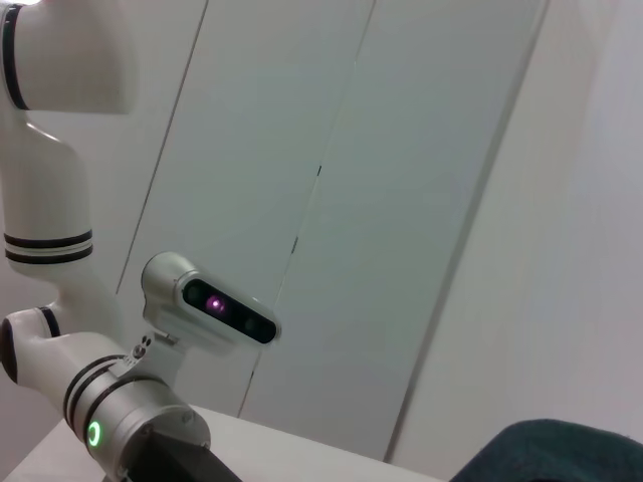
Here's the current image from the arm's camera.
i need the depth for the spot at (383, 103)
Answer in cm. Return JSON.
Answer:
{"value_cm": 122.7}
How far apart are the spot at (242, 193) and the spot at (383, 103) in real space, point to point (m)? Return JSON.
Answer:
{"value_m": 0.336}
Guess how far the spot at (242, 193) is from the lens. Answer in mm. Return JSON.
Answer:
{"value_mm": 1226}
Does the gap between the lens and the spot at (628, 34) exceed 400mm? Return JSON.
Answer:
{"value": true}
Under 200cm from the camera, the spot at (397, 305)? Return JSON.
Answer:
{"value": true}
